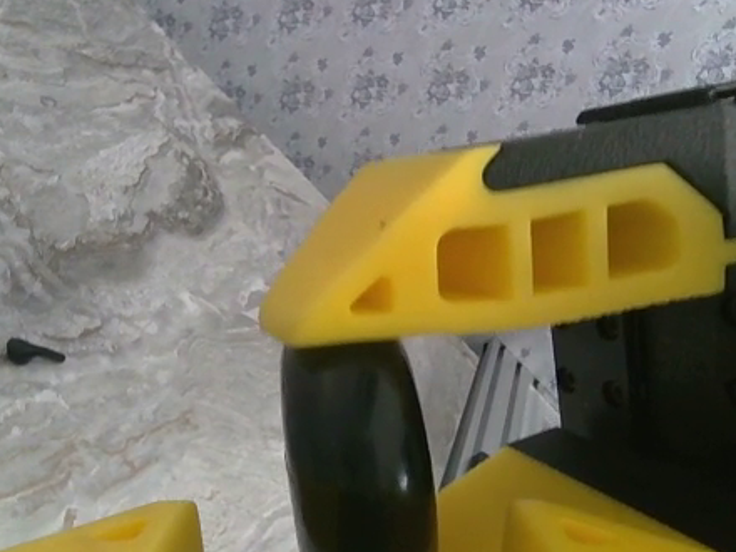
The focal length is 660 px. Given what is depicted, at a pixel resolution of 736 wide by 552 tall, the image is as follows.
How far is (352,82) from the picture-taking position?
0.75m

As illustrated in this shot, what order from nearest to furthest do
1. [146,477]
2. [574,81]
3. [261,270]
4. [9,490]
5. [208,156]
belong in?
[9,490], [146,477], [261,270], [208,156], [574,81]

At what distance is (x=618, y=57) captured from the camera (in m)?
0.67

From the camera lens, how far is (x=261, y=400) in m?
0.46

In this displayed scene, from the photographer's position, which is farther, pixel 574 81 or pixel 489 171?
pixel 574 81

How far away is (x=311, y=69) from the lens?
2.484ft

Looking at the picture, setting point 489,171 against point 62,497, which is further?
point 62,497

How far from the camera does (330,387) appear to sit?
8.5 cm

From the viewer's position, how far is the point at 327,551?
0.09m

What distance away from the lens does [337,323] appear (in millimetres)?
85

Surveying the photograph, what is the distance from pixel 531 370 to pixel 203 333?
0.48 m

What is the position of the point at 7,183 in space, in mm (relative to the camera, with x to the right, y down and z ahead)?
(-237, -61, 417)

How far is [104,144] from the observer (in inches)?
20.19

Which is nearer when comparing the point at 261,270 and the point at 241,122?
the point at 261,270

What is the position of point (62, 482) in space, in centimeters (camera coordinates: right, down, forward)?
(-15.5, 10.5, 32.1)

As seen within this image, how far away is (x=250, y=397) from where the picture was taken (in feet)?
1.49

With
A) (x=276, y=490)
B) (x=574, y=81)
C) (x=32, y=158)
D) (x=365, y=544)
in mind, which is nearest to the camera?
(x=365, y=544)

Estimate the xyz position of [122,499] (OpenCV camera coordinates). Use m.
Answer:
(-0.131, 0.119, 0.339)

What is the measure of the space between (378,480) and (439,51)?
0.69m

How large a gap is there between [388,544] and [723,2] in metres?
0.70

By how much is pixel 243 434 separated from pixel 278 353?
89 millimetres

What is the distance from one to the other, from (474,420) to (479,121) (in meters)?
0.32

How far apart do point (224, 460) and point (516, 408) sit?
0.40 metres
